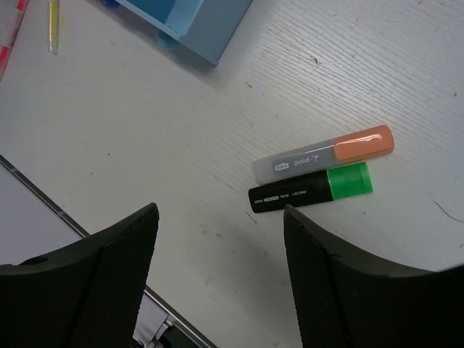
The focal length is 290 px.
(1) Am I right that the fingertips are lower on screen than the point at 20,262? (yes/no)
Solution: no
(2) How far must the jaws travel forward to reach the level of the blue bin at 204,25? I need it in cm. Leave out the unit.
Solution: 14.6
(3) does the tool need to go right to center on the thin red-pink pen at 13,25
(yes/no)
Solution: no
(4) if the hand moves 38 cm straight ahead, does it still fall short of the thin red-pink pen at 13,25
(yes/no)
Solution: no
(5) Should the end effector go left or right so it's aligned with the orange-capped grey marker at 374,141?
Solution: right
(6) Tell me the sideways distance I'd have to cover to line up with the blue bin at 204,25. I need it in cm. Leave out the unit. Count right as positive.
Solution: -1.6
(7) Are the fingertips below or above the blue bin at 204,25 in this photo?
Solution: below
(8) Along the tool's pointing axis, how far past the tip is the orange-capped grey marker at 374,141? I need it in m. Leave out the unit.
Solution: 0.083
